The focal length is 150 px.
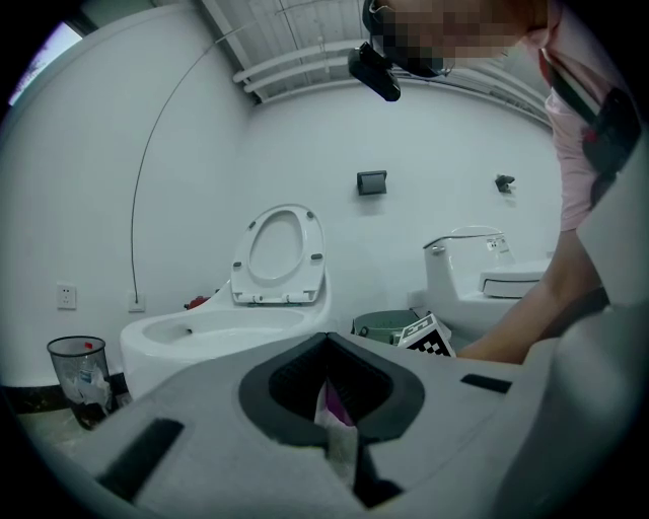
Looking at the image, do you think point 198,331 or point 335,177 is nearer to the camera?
point 198,331

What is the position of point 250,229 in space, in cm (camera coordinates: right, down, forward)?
(-31.5, -12.1, 61.3)

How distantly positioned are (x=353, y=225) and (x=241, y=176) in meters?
1.05

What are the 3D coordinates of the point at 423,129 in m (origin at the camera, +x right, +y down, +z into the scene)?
(0.828, -1.080, 0.918)

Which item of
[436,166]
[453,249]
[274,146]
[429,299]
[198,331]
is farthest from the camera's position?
[274,146]

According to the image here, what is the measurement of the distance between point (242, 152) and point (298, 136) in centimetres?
57.9

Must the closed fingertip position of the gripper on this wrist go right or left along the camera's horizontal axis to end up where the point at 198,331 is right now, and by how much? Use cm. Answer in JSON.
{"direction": "left", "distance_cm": 36.2}

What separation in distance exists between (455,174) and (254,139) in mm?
1802

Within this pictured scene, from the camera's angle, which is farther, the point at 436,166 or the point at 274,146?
the point at 274,146

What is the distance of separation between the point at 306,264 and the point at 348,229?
0.49 m

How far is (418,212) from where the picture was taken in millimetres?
838

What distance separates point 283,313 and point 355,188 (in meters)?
0.86

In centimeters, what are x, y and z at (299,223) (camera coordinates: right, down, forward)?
(-9.6, -13.2, 57.5)

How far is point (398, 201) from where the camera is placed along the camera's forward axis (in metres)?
0.87

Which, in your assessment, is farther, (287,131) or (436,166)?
(287,131)

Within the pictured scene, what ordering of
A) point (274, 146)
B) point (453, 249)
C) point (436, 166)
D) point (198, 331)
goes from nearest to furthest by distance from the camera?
1. point (198, 331)
2. point (453, 249)
3. point (436, 166)
4. point (274, 146)

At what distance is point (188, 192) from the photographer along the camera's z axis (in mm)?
723

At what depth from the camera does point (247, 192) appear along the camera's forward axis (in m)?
1.09

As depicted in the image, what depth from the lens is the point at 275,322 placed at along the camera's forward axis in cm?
42.6

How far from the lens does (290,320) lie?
1.326 feet

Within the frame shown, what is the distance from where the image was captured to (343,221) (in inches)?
35.90

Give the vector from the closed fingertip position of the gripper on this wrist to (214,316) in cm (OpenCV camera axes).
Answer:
(-33.2, 12.1, 26.7)

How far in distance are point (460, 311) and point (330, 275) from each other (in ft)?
2.10

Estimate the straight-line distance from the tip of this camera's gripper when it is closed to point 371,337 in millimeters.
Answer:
481

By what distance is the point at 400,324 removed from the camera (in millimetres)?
703

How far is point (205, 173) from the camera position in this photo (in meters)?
0.85

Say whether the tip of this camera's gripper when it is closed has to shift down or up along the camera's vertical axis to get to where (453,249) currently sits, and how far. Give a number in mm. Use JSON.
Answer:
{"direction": "up", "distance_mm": 83}
